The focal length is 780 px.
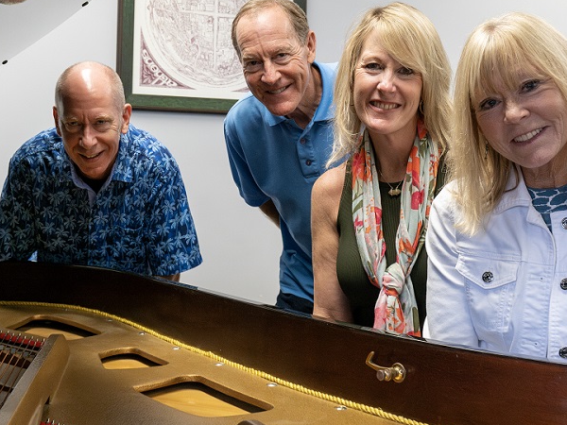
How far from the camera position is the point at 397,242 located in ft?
6.31

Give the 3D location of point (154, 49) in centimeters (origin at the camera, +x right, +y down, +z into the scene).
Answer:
(-56, -71, 334)

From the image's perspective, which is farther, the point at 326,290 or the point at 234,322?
the point at 326,290

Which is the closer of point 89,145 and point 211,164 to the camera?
point 89,145

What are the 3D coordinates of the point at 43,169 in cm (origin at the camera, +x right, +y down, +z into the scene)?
(-77, -14, 249)

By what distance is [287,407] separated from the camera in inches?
53.2

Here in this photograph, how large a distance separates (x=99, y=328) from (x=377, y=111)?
895 millimetres

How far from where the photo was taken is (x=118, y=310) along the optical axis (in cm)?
210

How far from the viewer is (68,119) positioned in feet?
8.04

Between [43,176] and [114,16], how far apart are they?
1.09m

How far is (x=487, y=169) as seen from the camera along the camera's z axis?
1.58 metres

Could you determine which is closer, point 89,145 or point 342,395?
point 342,395

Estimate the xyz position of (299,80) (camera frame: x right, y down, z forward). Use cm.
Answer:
(5, -41, 242)

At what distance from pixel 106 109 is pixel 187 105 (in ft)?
3.19

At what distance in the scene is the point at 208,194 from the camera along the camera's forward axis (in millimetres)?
3516

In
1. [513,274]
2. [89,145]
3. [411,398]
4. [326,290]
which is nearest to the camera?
[411,398]

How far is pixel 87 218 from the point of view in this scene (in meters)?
2.50

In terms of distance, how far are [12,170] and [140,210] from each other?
0.44m

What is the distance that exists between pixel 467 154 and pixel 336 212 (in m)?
0.52

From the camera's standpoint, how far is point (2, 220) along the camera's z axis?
2.51 metres

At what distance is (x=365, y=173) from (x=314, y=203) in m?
0.19

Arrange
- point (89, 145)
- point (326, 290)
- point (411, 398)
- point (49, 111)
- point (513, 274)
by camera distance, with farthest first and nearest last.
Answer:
point (49, 111) > point (89, 145) > point (326, 290) > point (513, 274) > point (411, 398)

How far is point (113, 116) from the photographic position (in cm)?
249
